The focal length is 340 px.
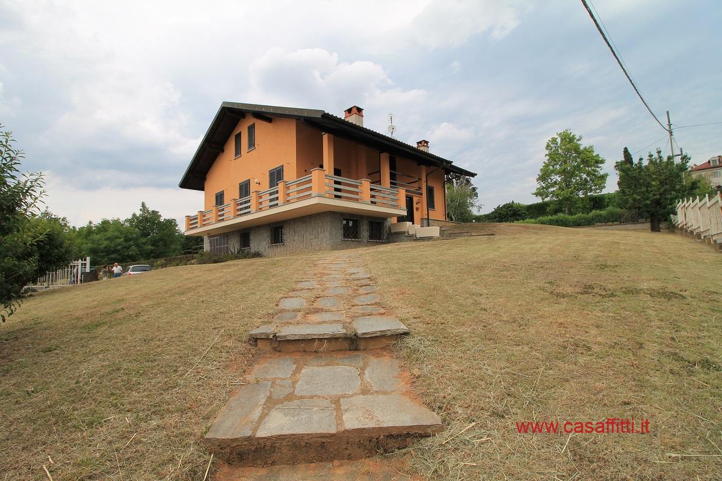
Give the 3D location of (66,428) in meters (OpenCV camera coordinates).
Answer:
(-1.99, 1.27, 2.31)

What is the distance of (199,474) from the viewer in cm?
195

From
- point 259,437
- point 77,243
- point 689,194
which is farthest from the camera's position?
point 689,194

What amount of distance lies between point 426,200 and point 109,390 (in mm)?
15954

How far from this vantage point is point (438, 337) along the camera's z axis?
324 centimetres

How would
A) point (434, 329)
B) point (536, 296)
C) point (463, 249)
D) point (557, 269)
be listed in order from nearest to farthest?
point (434, 329)
point (536, 296)
point (557, 269)
point (463, 249)

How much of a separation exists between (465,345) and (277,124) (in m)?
15.2

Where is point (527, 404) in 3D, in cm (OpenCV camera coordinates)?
(112, 110, 229)

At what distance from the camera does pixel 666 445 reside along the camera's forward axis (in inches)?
75.1

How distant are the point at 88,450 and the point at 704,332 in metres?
4.87

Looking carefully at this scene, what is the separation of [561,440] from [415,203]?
55.1ft

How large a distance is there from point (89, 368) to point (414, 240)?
13010 mm

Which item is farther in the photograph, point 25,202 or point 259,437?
point 25,202

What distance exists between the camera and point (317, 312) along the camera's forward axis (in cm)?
416

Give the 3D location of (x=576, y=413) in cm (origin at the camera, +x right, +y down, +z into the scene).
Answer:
(137, 110, 218)

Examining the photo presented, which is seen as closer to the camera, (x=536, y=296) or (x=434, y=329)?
(x=434, y=329)

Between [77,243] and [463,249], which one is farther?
[77,243]

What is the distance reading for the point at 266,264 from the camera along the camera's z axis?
9047mm

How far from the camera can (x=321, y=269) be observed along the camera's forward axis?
289 inches

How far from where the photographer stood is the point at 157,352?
10.8ft

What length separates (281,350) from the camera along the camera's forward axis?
3367mm

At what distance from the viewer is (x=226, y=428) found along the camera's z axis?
7.14 ft

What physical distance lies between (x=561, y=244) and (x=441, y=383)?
7536 mm
